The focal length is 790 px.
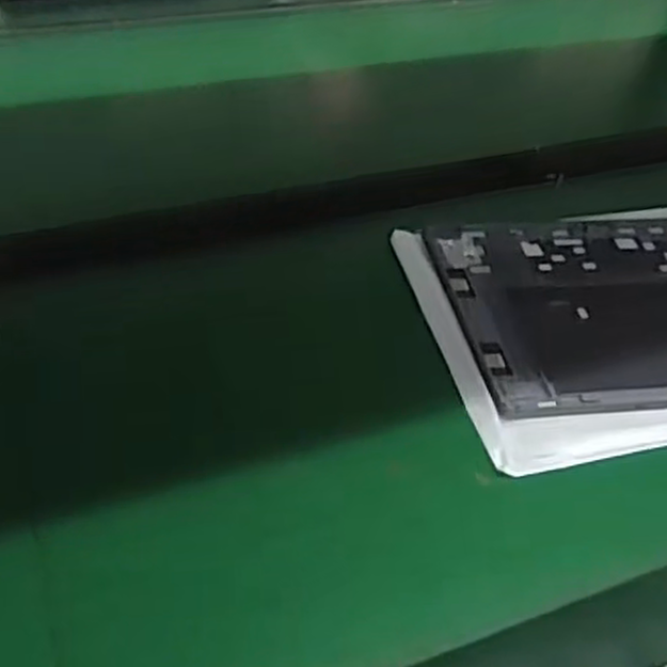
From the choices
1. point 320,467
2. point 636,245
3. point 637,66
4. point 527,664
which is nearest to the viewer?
point 527,664

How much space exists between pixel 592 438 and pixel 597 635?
0.110 m

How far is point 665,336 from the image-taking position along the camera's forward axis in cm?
54.3

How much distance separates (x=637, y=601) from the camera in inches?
16.16

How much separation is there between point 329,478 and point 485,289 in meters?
0.172

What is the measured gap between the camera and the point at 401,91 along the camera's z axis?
1133mm

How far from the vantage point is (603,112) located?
1173 mm

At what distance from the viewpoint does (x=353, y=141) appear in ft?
3.754

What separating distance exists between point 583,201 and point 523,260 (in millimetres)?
106

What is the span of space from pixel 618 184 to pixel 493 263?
0.562 feet

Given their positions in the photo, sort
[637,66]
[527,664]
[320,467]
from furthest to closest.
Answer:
[637,66], [320,467], [527,664]

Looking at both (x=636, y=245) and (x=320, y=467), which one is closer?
(x=320, y=467)

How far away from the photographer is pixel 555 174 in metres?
0.653

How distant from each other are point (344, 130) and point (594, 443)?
0.770m

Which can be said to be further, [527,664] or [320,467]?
[320,467]

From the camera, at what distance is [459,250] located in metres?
0.566

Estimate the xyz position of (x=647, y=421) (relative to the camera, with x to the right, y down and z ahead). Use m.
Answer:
(0.182, 0.049, 0.481)

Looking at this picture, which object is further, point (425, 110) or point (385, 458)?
point (425, 110)

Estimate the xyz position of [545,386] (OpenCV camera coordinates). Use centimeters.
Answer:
(12.7, 3.0, 49.1)

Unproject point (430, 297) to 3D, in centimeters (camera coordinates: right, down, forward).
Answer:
(6.4, -2.6, 53.0)

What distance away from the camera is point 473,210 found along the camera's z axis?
24.62 inches

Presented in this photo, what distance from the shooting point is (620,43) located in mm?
1104

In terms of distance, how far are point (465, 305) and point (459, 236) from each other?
0.239 ft
